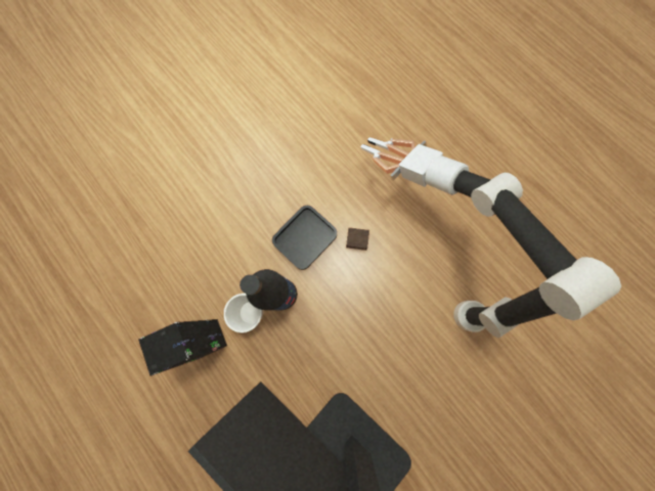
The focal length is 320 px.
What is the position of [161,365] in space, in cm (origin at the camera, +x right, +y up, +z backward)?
(-28.7, -20.7, -55.1)

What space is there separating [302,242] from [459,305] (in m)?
0.401

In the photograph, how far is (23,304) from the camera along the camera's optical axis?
78.4 centimetres

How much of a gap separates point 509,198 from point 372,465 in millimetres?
560

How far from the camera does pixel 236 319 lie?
2.416 feet

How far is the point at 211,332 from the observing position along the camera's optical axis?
2.275 ft

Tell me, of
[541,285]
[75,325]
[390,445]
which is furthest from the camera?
[75,325]

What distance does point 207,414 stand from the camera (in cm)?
72.5

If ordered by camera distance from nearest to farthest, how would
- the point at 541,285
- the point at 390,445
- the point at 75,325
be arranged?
1. the point at 541,285
2. the point at 390,445
3. the point at 75,325

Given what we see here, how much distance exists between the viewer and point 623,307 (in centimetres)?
75.1

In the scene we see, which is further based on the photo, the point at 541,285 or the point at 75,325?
the point at 75,325

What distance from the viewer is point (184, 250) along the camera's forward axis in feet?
2.633

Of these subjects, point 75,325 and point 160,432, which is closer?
point 160,432

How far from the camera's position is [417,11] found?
3.049 feet

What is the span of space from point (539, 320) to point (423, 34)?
32.63 inches

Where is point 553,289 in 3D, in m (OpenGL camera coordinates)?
(0.267, -0.053, -0.379)

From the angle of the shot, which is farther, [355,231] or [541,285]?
[355,231]

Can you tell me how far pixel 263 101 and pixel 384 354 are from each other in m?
0.733

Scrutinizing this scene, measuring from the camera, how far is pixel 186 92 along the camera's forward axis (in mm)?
893

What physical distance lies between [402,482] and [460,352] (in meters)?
0.305

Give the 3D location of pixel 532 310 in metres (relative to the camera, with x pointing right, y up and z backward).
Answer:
(0.294, -0.093, -0.458)

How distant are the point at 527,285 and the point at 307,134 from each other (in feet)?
2.200

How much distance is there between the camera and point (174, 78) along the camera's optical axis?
0.903m
